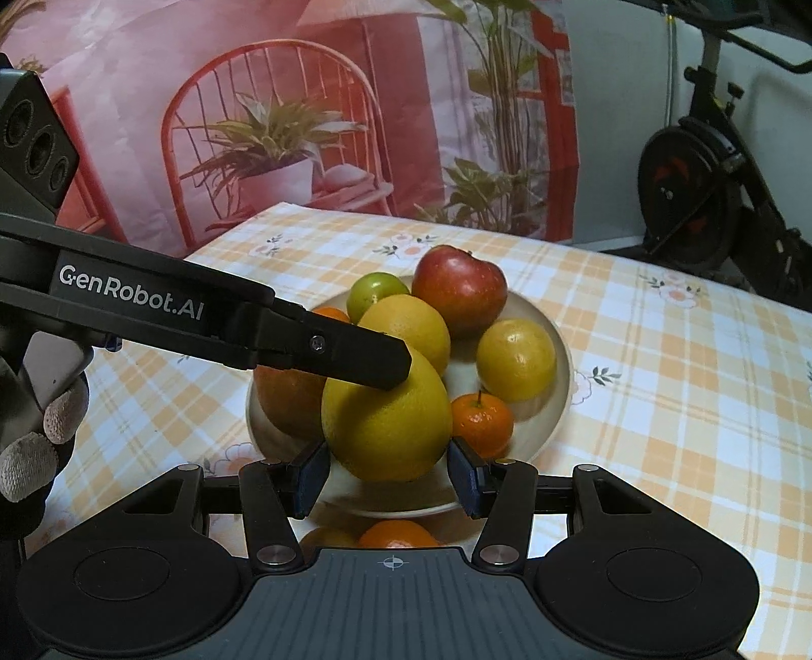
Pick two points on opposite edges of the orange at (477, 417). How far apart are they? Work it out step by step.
Real size ~ 3.5 cm
Opposite edges: (454, 399), (508, 442)
Size in pixels = sqrt((508 - 454)**2 + (442 - 399)**2) = 69 px
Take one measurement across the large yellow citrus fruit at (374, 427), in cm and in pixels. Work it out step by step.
Real size ~ 4.8 cm
Opposite edges: (328, 446), (448, 398)
Size in pixels = sqrt((448 - 328)**2 + (446 - 398)**2) = 129 px
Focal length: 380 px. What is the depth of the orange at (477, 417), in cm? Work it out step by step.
Depth = focal length * real size / size in pixels = 380 * 3.5 / 69 = 19.3 cm
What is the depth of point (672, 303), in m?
0.25
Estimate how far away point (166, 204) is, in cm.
57.7
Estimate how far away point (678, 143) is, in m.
0.76
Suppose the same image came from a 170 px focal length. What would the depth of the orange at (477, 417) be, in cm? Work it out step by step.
Depth = focal length * real size / size in pixels = 170 * 3.5 / 69 = 8.6 cm
